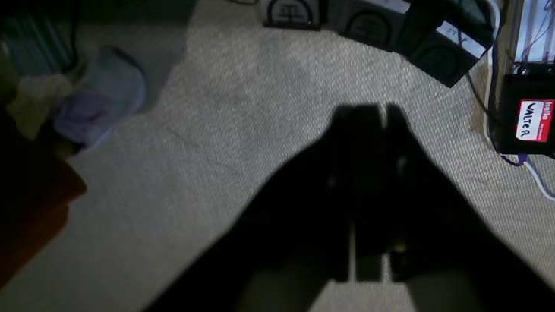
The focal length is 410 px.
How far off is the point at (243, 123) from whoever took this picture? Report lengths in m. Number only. 0.793
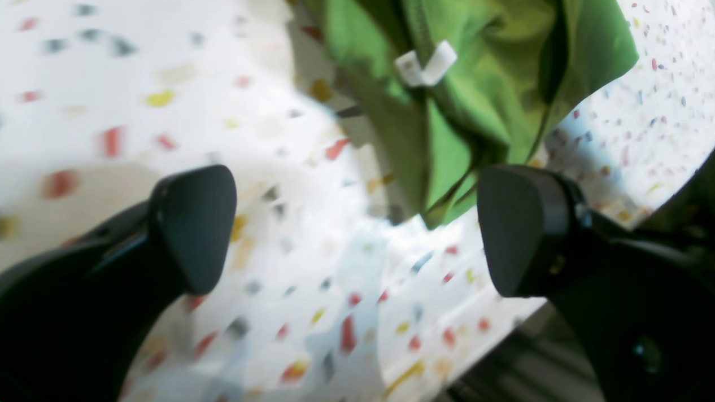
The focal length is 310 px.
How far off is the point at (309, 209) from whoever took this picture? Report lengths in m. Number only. 0.165
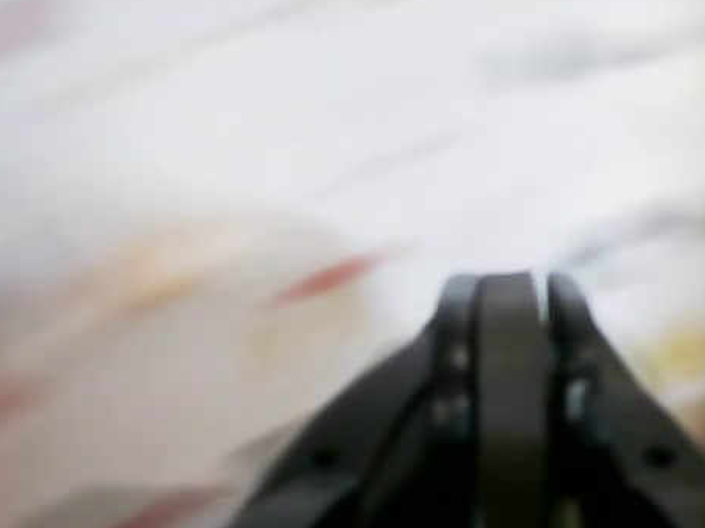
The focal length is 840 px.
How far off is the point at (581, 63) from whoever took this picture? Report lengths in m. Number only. 0.142
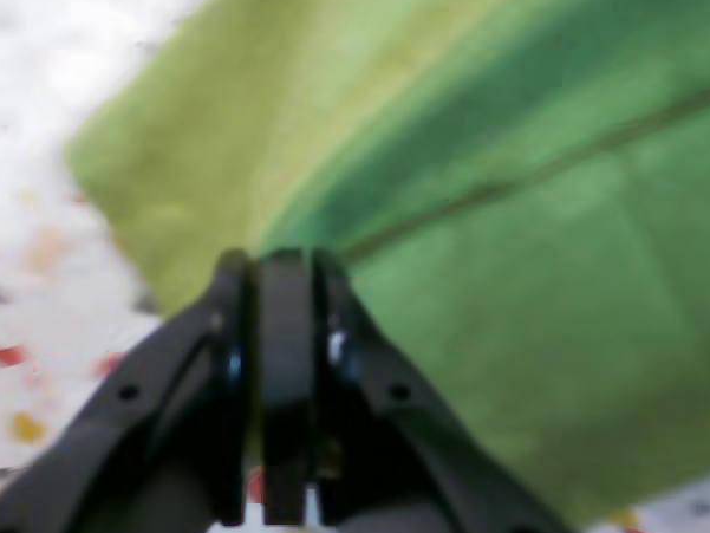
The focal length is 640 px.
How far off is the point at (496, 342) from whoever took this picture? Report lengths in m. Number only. 0.179
